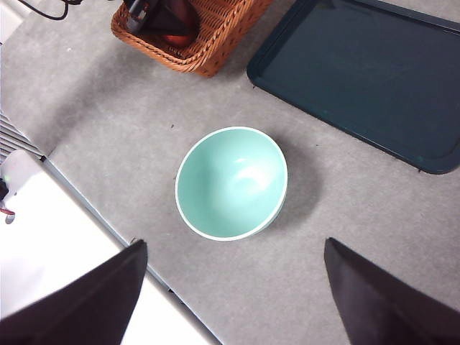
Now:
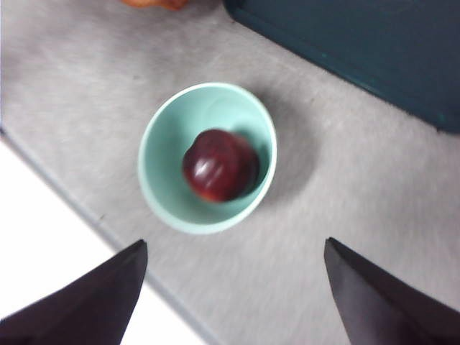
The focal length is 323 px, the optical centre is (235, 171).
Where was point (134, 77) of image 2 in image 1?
[171, 125]
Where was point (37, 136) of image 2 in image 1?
[82, 171]
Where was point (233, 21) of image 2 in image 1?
[254, 86]
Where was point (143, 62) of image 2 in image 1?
[179, 115]
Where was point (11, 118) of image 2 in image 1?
[61, 156]
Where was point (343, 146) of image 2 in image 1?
[342, 181]
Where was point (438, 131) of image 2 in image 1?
[420, 170]
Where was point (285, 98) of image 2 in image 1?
[295, 143]
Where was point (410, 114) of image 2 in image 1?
[396, 157]
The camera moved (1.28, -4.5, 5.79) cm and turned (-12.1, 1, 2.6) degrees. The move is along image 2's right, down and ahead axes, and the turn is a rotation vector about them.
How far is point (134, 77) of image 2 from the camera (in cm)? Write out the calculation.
Same point in image 1: (171, 125)
Lens distortion: small
Without the rotation = (171, 125) rotated by (12.1, -1, -2.6) degrees = (158, 55)
Disparity in x = 158 - 134 = 24 px
Pixels from centre = 158 - 235 = -77 px
Depth = (focal length * move right - pixels from centre * move ahead) / disparity = (323 * 1.28 - (-77) * 5.79) / 24 = (413.44 - (-445.83)) / 24 = 859.27 / 24 = 35.8 cm
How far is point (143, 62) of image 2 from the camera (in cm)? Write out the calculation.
Same point in image 1: (179, 115)
Lens distortion: small
Without the rotation = (179, 115) rotated by (12.1, -1, -2.6) degrees = (165, 44)
Disparity in x = 165 - 143 = 22 px
Pixels from centre = 165 - 235 = -70 px
Depth = (focal length * move right - pixels from centre * move ahead) / disparity = (323 * 1.28 - (-70) * 5.79) / 22 = (413.44 - (-405.3)) / 22 = 818.74 / 22 = 37.2 cm
